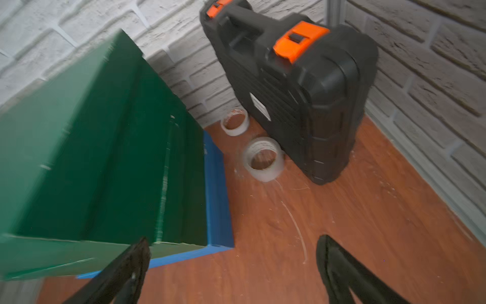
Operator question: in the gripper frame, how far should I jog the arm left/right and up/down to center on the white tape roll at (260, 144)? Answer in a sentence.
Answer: To line the gripper up with the white tape roll at (260, 144) in its own frame, it should move 6.1 cm to the right and 9.8 cm down.
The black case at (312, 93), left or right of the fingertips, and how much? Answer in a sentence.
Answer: I'd say 7.4 cm to the right.
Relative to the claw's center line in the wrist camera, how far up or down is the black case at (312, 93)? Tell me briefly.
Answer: Roughly 5.9 cm up.
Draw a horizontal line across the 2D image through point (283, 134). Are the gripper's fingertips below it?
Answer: Yes.
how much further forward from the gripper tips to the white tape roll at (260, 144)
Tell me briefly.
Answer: 34.3 cm from the fingertips.
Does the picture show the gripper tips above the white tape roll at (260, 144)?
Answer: No.
